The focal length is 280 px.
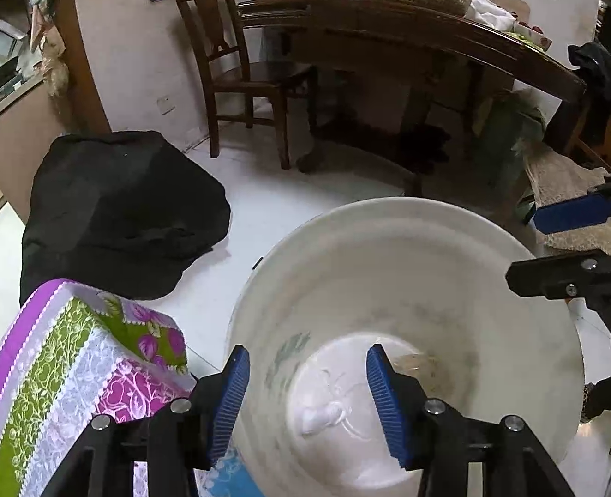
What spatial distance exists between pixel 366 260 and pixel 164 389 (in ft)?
0.66

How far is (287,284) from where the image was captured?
8.39 inches

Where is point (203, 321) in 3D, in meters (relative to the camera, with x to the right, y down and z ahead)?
(-0.312, 0.217, 0.808)

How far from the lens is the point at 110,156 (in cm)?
85.1

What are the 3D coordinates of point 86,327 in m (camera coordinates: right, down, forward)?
(-0.208, 0.068, 0.202)

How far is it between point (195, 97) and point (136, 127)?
0.38 m

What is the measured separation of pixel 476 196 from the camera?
1.12 m

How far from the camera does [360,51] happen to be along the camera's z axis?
0.58 meters

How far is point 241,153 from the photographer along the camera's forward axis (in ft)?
4.44

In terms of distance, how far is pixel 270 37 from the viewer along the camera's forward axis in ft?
4.29

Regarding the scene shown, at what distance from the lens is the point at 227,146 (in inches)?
55.35

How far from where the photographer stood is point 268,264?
0.19 metres

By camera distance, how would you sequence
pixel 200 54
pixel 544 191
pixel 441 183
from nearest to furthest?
pixel 544 191, pixel 200 54, pixel 441 183

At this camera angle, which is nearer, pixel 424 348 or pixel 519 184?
pixel 424 348

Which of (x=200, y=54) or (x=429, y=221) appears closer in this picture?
(x=429, y=221)

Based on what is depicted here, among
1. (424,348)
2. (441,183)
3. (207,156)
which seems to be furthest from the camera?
(207,156)

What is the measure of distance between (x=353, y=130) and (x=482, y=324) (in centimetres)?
101.4

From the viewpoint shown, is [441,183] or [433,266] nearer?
[433,266]

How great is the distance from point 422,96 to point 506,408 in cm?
103.6

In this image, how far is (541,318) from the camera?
167mm

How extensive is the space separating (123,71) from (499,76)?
69.41 inches

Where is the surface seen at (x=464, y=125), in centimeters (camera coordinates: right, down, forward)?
(88.9, -71.6, 131.4)

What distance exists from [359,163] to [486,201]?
0.62 meters
